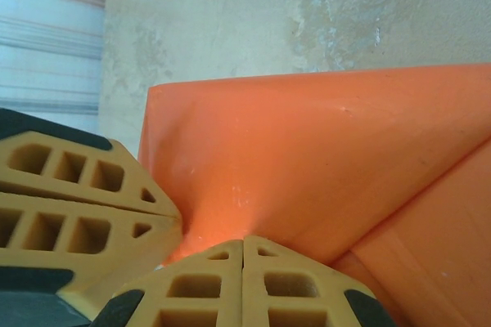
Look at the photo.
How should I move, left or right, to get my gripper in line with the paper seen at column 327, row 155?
Right, as far as I can tell.
